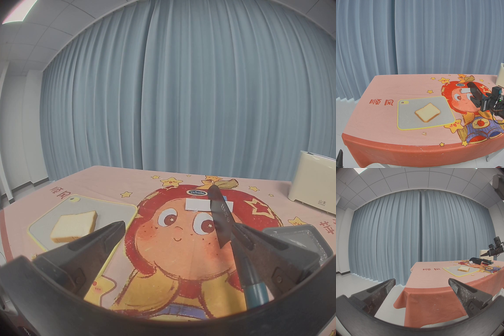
- the knife at [220, 219] camera range (millimetres): 182
- the spot at [214, 74] camera range (millimetres): 697
- the spot at [94, 148] camera range (millimetres): 1330
- the spot at [228, 81] camera range (millimetres): 690
- the spot at [171, 169] camera range (millimetres): 1070
- the spot at [216, 160] camera range (millimetres): 909
- depth at the spot at [90, 88] (millimetres): 1088
- the spot at [142, 148] depth value (millimetres): 1035
